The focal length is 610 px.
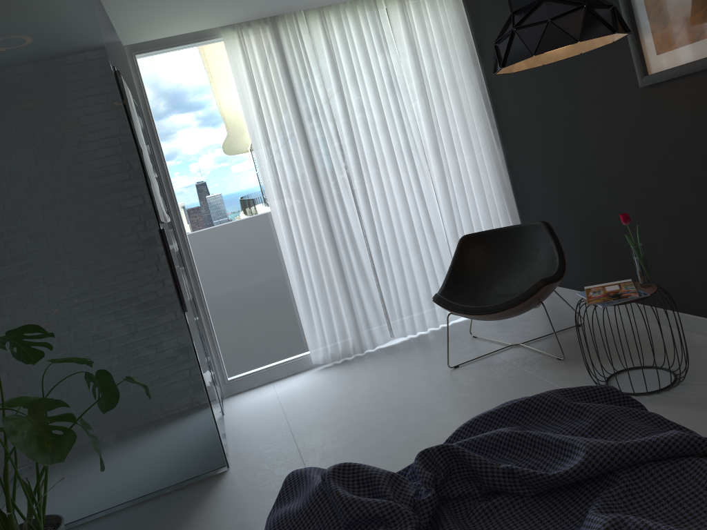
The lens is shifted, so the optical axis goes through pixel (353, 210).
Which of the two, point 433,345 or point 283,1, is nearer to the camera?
point 283,1

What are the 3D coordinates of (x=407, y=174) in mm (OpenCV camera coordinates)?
(396, -269, 4514)

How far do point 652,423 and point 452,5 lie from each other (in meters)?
3.76

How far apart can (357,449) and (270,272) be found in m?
1.74

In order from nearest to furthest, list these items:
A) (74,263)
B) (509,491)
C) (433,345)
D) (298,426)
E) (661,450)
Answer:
(661,450), (509,491), (74,263), (298,426), (433,345)

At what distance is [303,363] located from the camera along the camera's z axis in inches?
174

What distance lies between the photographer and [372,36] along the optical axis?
448 centimetres

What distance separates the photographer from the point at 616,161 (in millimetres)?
3484

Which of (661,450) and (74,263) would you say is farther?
(74,263)

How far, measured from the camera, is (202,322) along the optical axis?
422cm

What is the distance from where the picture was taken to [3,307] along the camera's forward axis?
2862 millimetres

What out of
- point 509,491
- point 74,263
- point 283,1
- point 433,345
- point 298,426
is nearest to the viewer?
point 509,491

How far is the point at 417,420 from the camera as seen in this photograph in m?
3.09

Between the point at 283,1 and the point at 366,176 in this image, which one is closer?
the point at 283,1

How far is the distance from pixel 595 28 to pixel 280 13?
2342mm

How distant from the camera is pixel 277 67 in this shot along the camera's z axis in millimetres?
4330

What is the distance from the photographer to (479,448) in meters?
1.43

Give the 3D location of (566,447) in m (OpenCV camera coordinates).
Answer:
(0.45, 0.50, 1.28)

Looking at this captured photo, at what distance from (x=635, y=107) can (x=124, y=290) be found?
9.15ft

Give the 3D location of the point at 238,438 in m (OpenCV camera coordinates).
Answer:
(-0.66, 1.30, 3.48)

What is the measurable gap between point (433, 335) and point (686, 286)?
1760mm

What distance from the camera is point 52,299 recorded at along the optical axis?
115 inches

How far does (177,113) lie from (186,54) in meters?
0.42
